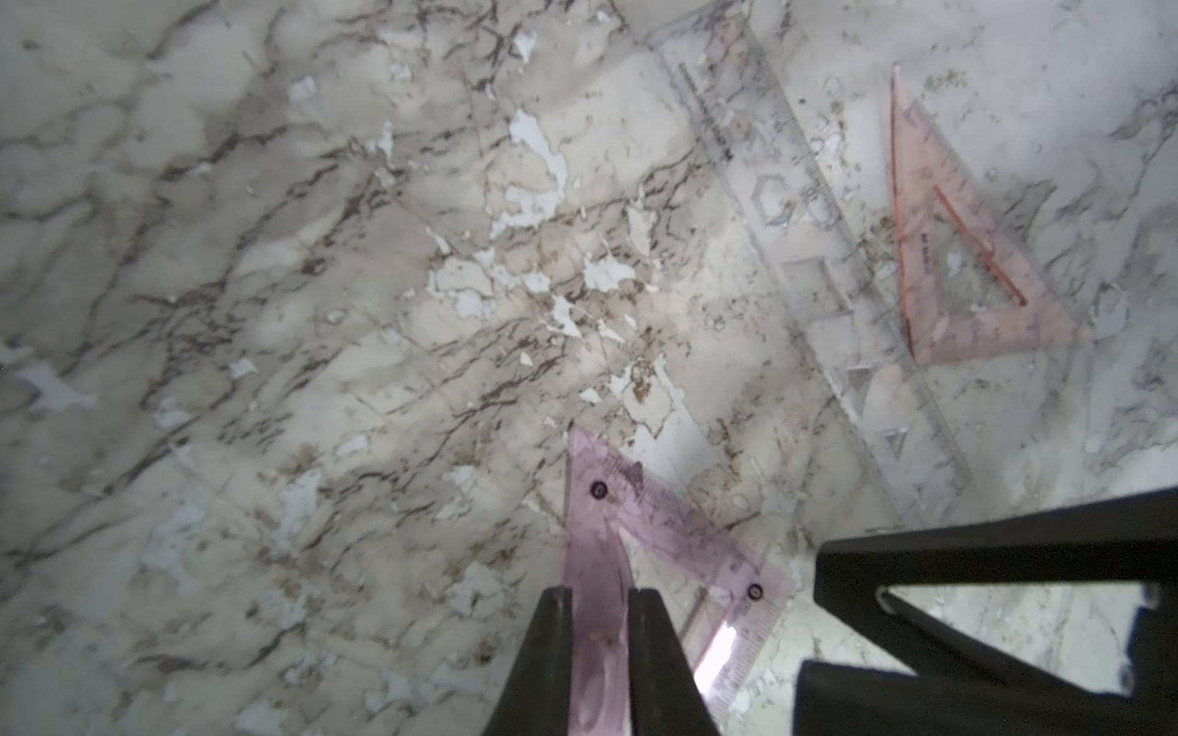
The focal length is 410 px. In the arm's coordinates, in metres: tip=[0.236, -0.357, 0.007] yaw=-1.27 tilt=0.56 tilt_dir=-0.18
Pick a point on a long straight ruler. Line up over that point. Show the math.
Long straight ruler: at (709, 52)
Going straight down, the gripper lands at: (594, 609)
Error right in the picture ~ 0.030 m
Error up in the picture ~ 0.127 m
Picture right, in the arm's axes = (cos(yaw), sin(yaw)) = (cos(-1.27), sin(-1.27)) = (0.296, -0.955)
Picture up, in the arm's axes = (-sin(yaw), cos(yaw)) = (0.955, 0.296)
Move = error right * picture right + error up * picture up = 0.030 * (0.296, -0.955) + 0.127 * (0.955, 0.296) = (0.130, 0.009) m
Goal = tip + move = (0.236, -0.357) + (0.130, 0.009) = (0.366, -0.348) m
Length of the move = sqrt(0.130**2 + 0.009**2) = 0.130 m
Lined up before the move (within 0.02 m)? 0.130 >= 0.02, so no
